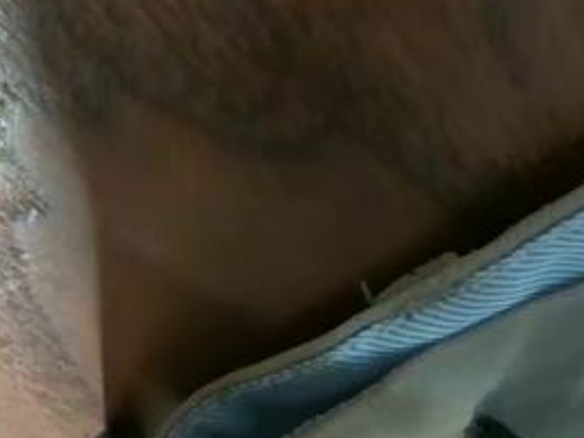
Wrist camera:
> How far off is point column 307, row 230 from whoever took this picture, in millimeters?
From where the picture was taken, point column 307, row 230 is about 77 mm away.
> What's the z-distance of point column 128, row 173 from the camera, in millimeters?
In this image, the depth of point column 128, row 173 is roughly 70 mm.
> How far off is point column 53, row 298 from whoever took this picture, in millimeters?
The z-distance from the camera to point column 53, row 298 is 79 mm.
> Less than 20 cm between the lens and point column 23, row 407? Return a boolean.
true
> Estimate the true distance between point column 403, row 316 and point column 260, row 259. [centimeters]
The actual distance between point column 403, row 316 and point column 260, row 259 is close to 1.6 cm.
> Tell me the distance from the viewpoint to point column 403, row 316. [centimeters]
The range from the camera to point column 403, row 316 is 7.7 cm.
